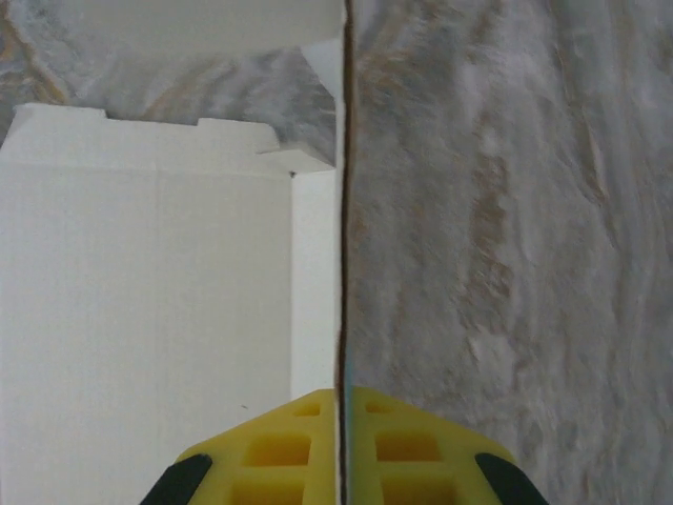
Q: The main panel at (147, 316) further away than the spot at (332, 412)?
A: Yep
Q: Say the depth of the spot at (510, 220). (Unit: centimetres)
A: 26.9 cm
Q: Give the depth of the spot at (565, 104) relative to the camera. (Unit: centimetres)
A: 26.8 cm
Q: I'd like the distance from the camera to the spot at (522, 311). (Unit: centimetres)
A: 28.6 cm
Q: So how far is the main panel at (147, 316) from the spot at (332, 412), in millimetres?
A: 149 mm
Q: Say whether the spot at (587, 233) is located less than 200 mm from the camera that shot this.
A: Nope
